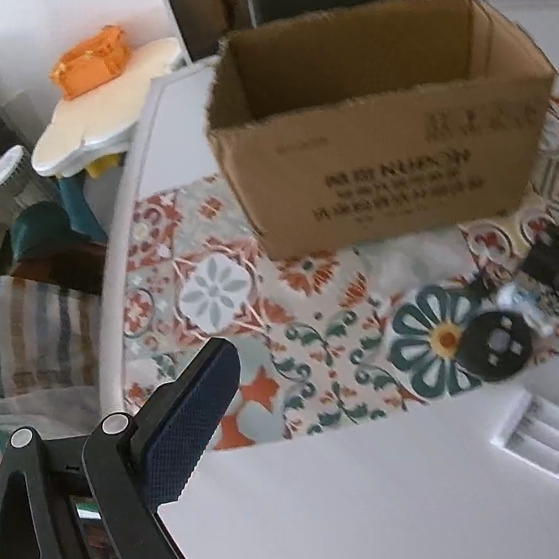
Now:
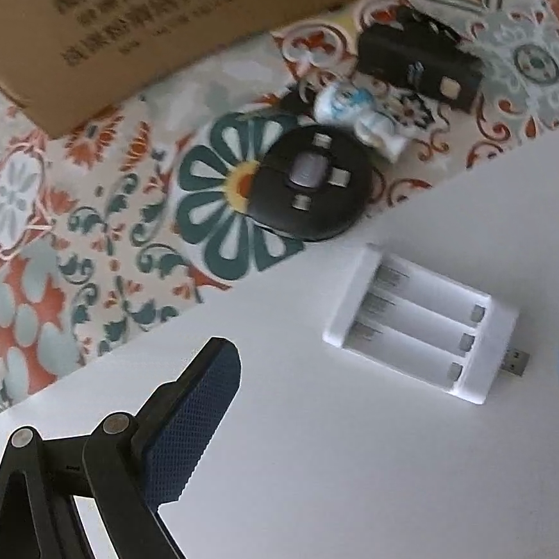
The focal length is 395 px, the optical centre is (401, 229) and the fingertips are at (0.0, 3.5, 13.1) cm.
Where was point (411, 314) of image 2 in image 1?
[543, 430]
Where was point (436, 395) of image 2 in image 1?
[551, 479]
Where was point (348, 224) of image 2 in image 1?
[512, 373]
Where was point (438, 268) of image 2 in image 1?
out of view
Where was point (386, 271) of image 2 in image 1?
[533, 404]
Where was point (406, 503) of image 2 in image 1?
[522, 546]
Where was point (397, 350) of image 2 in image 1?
[532, 451]
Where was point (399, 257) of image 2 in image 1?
[539, 396]
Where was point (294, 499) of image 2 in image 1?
[448, 540]
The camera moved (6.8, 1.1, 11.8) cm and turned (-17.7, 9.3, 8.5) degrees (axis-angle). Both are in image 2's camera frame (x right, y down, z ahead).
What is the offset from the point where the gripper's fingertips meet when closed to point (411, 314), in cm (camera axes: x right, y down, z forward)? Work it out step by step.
In image 1: (543, 430)
Lens distortion: too large to triangulate
Depth: about 16.9 cm
Right of the camera = (x - centre x) * depth / focal length = (411 - 401) * 16.9 / 395 = 0.4 cm
Down from the camera = (y - centre y) * depth / focal length = (314 - 229) * 16.9 / 395 = 3.6 cm
Offset = (right, down, depth) - fingertips = (0.4, 3.6, 16.9) - (0.0, 3.5, 13.1) = (0.4, 0.1, 3.8) cm
Between the fingers? no
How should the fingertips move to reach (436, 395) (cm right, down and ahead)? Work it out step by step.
In image 1: (551, 479)
Lens distortion: too large to triangulate
Depth: about 16.6 cm
Right of the camera: about 1.6 cm
Down from the camera: about 7.5 cm
Offset = (right, down, depth) - fingertips = (1.6, 7.5, 16.6) - (0.0, 3.5, 13.1) = (1.6, 4.0, 3.5) cm
Between the fingers? no
